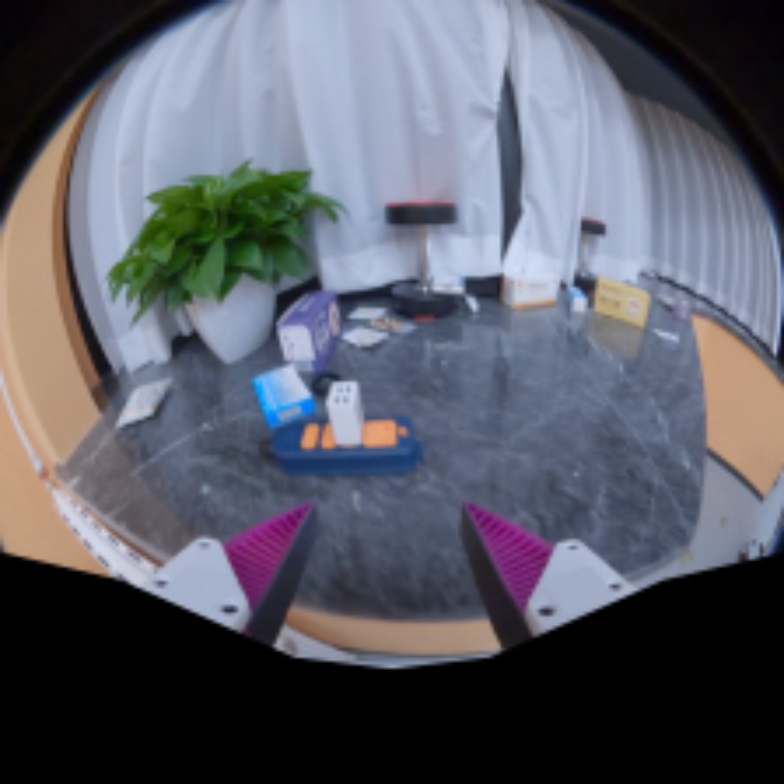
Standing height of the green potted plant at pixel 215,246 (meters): 0.36
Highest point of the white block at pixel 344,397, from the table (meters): 0.09
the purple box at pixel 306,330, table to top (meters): 0.10
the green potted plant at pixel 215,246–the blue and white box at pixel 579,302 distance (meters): 0.85
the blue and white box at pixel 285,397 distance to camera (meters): 0.43
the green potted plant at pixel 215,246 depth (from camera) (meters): 0.37
